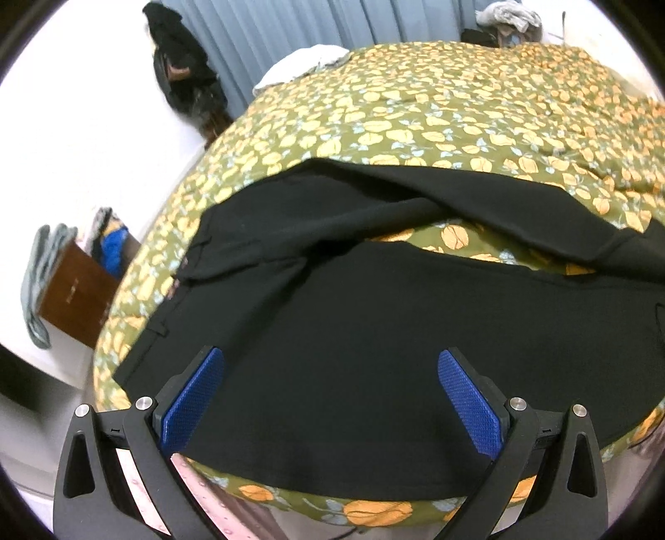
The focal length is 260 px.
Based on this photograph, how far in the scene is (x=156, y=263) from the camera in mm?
403

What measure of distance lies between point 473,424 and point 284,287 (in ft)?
0.70

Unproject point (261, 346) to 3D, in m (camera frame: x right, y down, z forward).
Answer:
(-0.062, 0.064, 0.223)

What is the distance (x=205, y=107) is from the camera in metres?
1.76

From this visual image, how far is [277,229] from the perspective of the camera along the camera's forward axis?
0.997 ft

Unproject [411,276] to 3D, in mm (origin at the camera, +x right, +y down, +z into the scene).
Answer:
(73, 1, 221)

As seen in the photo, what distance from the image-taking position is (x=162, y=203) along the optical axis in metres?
1.77

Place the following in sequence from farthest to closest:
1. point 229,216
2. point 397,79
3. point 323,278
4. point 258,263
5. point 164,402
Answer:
point 397,79, point 229,216, point 258,263, point 323,278, point 164,402

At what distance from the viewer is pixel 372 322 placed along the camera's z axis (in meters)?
0.21

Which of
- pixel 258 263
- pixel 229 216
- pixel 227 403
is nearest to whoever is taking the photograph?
pixel 227 403

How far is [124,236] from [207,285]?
1354 mm

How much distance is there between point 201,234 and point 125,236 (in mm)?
1260

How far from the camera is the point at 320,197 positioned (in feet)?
1.08

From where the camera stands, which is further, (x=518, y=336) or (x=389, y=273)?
(x=389, y=273)

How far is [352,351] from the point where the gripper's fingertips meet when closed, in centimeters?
7.5

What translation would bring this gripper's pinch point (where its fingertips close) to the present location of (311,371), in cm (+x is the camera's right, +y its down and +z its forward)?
(-1.5, 4.3, 6.7)

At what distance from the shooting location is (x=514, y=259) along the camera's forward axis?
8.33 inches

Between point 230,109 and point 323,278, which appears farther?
point 230,109

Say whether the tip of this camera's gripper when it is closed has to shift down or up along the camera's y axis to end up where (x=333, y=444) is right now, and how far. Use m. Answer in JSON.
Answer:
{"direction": "down", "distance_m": 0.089}

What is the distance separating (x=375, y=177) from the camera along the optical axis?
11.75 inches

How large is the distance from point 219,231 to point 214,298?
5.16 inches

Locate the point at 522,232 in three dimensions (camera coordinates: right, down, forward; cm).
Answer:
(18.6, -4.1, 19.4)

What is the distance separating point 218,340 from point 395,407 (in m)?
0.18

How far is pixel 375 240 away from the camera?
26.7 centimetres

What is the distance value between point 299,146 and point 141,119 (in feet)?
6.61

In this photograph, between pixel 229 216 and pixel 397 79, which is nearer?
pixel 229 216

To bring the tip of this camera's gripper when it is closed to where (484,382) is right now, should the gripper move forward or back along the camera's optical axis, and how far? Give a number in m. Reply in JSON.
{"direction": "back", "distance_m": 0.055}
